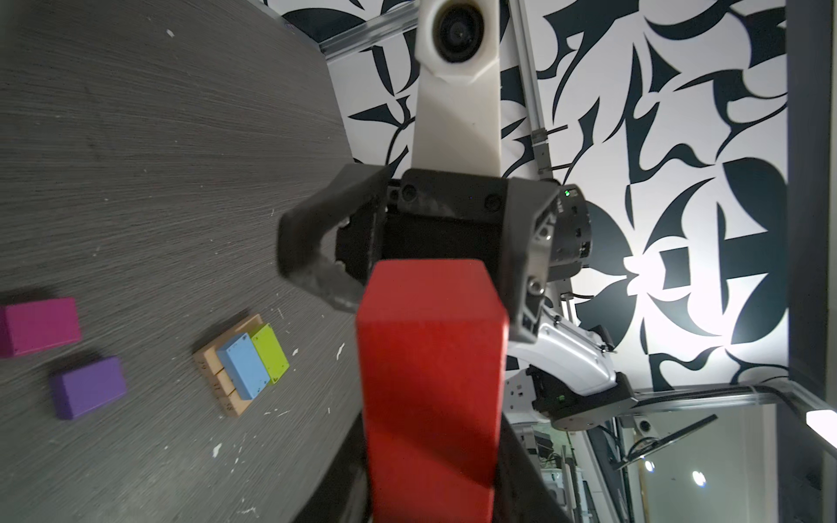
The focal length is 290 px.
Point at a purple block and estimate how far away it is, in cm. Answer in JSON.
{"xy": [91, 385], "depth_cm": 20.6}
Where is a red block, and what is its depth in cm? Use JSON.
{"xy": [434, 418], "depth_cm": 6.0}
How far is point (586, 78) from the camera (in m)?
0.649
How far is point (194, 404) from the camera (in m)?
0.279
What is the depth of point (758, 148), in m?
0.622
